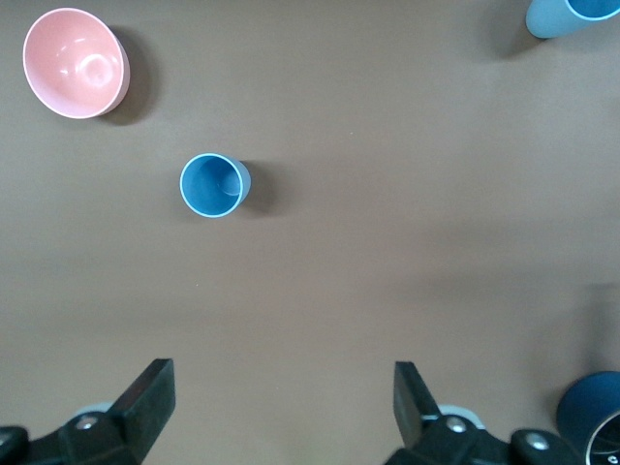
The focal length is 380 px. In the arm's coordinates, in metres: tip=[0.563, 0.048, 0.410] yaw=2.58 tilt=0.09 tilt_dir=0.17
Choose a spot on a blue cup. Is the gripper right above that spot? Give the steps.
Blue cup: pixel (216, 181)
Spot straight below the gripper: (320, 225)
Gap right in the image: about -0.152 m
Gap up in the image: about 0.070 m
Image right, in the arm's axes = (cos(yaw), sin(yaw)) = (cos(2.58), sin(2.58)) = (-0.846, 0.533)
Image up, in the arm's axes = (-sin(yaw), cos(yaw)) = (-0.533, -0.846)
Move = gap right * image right + gap up * image up = -0.152 * (-0.846, 0.533) + 0.070 * (-0.533, -0.846) = (0.091, -0.140) m
Target = tip + move = (0.563, 0.048) + (0.091, -0.140) = (0.654, -0.092) m
Length of the move = sqrt(0.091^2 + (-0.140)^2) = 0.167 m
Lined up (within 0.02 m)? 0.167 >= 0.02, so no
